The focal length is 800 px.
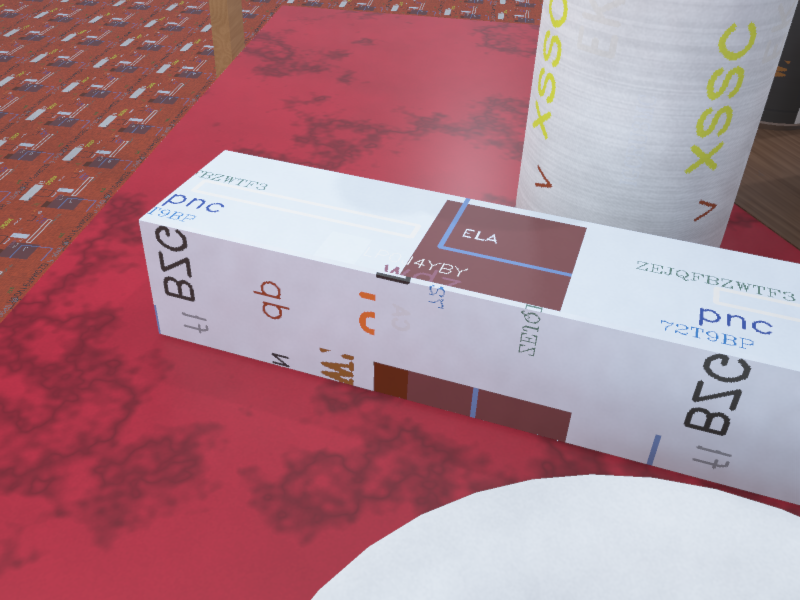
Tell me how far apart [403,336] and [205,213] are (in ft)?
0.200

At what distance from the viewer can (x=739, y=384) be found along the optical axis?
0.173 metres

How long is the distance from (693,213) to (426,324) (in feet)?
0.295

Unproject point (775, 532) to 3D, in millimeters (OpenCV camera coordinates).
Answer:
(76, 47, 162)

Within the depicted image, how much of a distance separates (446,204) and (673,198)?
0.064 metres

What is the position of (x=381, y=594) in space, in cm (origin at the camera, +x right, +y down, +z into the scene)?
(-0.3, 5.4, 14.8)

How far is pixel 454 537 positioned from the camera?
0.159 m

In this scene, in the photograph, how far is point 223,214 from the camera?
0.684ft

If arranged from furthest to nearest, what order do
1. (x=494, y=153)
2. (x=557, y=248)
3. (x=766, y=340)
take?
1. (x=494, y=153)
2. (x=557, y=248)
3. (x=766, y=340)

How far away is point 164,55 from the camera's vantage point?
9.144ft

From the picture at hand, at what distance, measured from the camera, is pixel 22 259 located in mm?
1743

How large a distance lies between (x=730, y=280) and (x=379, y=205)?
90mm

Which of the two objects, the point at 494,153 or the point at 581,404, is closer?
the point at 581,404

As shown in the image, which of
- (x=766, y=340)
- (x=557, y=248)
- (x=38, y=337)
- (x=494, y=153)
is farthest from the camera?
(x=494, y=153)

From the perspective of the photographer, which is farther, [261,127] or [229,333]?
[261,127]

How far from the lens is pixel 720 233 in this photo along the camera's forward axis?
0.243 m

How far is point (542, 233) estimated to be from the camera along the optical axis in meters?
0.207

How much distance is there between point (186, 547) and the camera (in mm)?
171

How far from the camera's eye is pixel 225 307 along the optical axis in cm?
21.3

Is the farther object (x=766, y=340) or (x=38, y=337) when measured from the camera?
(x=38, y=337)

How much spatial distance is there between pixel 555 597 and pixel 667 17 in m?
0.137

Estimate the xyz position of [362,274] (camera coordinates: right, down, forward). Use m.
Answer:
(-0.009, -0.006, 0.192)

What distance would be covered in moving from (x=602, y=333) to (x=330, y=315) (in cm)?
6.7
